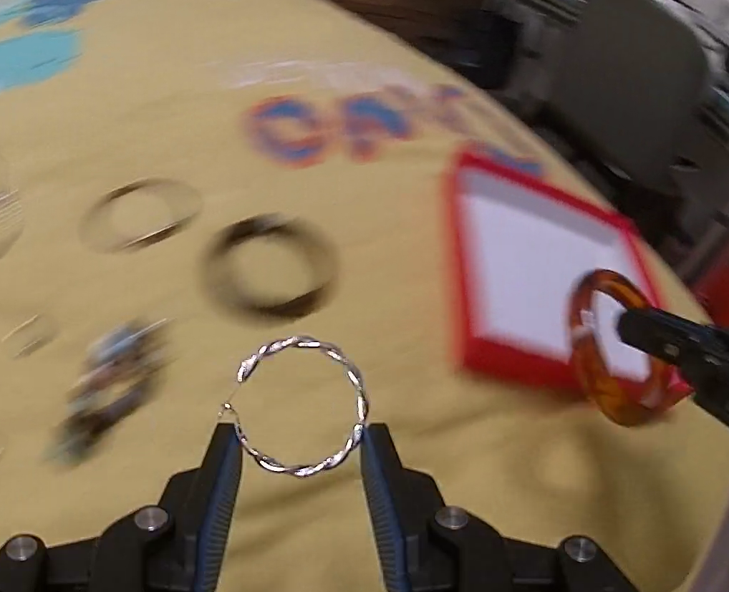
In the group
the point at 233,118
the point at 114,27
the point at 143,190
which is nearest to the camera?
the point at 143,190

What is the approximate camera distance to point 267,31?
2.003ft

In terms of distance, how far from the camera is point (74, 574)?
54mm

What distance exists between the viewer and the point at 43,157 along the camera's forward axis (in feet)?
0.906

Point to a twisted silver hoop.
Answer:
[302,408]

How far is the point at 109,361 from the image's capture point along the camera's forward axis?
0.197 metres

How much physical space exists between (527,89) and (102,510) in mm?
2107

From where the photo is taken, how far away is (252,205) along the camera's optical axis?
30.0 cm

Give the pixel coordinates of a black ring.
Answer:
[270, 268]

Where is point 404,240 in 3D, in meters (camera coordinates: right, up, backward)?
(0.030, 0.041, -0.325)

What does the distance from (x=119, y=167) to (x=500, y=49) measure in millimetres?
1737

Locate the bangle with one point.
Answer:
(596, 369)

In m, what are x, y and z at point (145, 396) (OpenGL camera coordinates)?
(-0.106, -0.049, -0.192)

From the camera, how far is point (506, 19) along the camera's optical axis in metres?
1.475

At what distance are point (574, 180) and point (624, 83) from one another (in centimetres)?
59.3

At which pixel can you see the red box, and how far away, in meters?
[463,297], 0.276 meters

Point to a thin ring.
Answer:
(141, 215)

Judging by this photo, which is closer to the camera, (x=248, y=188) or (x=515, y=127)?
(x=248, y=188)

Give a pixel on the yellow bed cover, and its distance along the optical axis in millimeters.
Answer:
(523,471), 226 millimeters

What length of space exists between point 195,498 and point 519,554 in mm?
66

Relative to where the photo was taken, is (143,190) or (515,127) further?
(515,127)

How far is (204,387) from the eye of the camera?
0.205 m

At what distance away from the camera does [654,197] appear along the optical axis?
94.6cm
